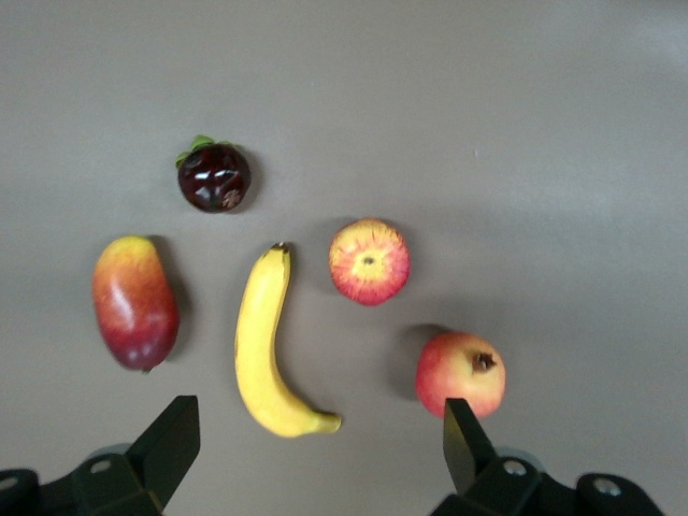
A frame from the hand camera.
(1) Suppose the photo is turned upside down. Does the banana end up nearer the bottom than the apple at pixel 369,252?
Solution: no
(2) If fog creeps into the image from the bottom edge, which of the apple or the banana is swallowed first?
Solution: the banana
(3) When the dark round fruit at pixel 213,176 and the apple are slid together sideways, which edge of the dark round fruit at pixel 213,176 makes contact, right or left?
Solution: right
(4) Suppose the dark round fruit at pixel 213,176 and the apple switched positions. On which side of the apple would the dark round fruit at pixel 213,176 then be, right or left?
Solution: right
